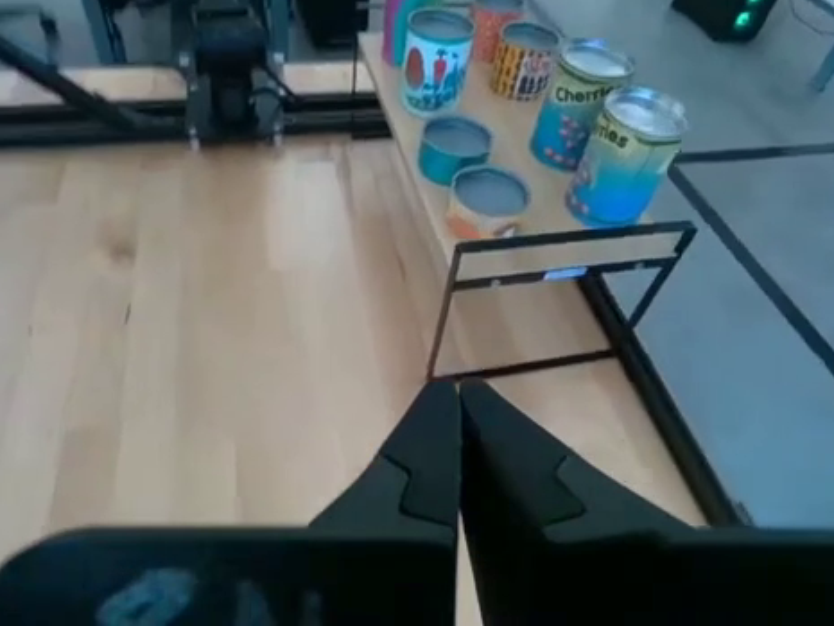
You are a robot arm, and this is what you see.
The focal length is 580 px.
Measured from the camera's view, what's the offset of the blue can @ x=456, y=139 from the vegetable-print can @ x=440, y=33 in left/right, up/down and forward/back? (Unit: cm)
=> Right by 1.2cm / down by 10.5cm / back by 2.4cm
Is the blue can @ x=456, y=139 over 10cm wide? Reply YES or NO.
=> NO
